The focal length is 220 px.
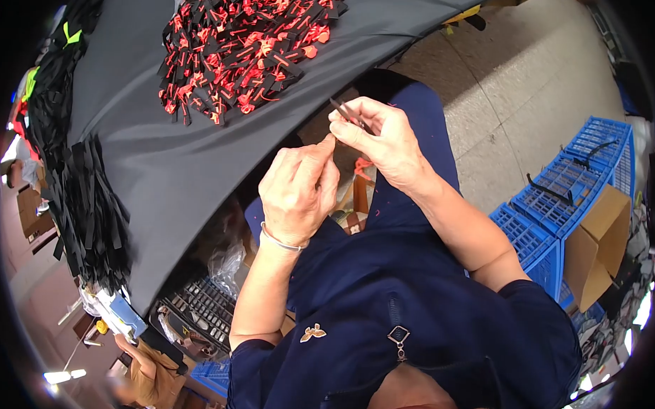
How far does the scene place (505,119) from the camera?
79.5 centimetres

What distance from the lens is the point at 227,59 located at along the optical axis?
0.19 meters

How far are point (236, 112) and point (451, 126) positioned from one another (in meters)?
1.00

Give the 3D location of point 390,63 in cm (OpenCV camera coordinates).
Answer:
(27.0, -61.2, 77.5)

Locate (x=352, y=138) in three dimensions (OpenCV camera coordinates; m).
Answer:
(0.025, -0.068, 0.216)

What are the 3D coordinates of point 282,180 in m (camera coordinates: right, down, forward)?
(-0.043, -0.023, 0.205)

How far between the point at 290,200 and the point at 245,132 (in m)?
0.13

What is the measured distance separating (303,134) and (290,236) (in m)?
0.12

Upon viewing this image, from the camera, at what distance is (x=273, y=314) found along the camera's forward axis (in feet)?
0.92

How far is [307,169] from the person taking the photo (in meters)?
0.20

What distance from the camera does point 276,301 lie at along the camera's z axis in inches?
10.89

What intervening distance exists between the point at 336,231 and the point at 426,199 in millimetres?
224

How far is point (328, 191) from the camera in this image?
0.23 m

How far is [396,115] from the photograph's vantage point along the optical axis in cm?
21.1

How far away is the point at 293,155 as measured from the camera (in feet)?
0.68

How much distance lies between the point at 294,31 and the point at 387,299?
1.047ft

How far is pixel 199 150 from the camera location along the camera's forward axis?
0.27 m

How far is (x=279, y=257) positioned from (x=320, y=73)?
0.736 feet
